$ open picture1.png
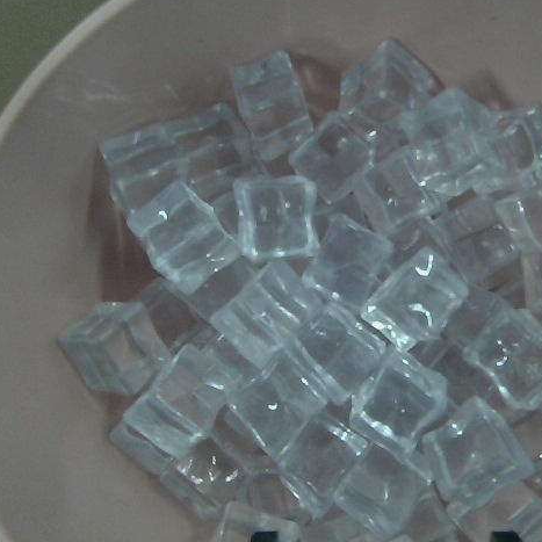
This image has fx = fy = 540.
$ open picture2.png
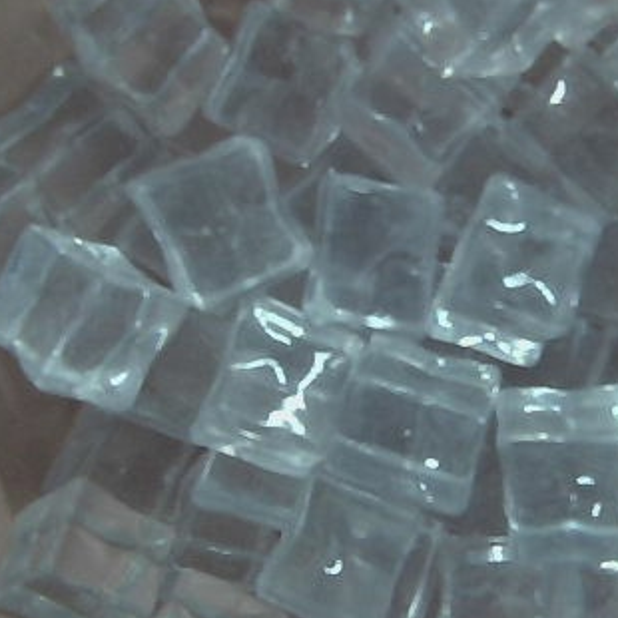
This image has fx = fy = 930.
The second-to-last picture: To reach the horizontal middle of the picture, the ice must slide right.
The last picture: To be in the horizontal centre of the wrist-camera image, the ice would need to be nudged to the left.
